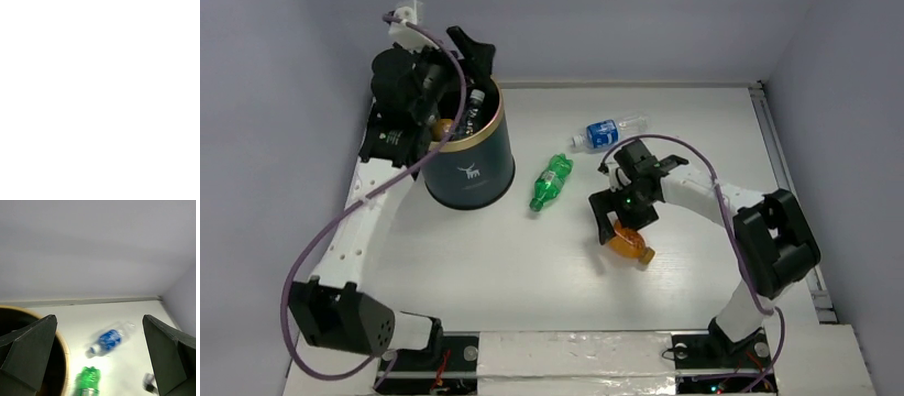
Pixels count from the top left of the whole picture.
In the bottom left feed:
Exercise: find the lateral displacement from the fingertips to the green bottle at <87, 381>. Tell me briefly. -> I'd say 0.046 meters left.
Give the depth of the green bottle at <87, 381> relative to the camera. Tell me briefly. -> 0.459 meters.
